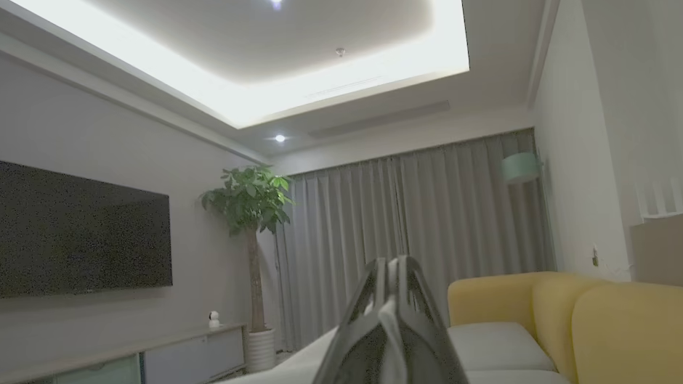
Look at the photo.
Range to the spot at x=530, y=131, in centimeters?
346.4 centimeters
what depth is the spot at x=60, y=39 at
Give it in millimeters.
2411 millimeters
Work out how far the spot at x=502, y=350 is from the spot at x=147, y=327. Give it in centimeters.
241.2 centimeters
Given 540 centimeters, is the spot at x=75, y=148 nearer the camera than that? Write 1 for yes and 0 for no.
1
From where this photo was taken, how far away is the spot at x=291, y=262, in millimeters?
4165 millimeters
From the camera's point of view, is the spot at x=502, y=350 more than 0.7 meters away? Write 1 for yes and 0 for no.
1
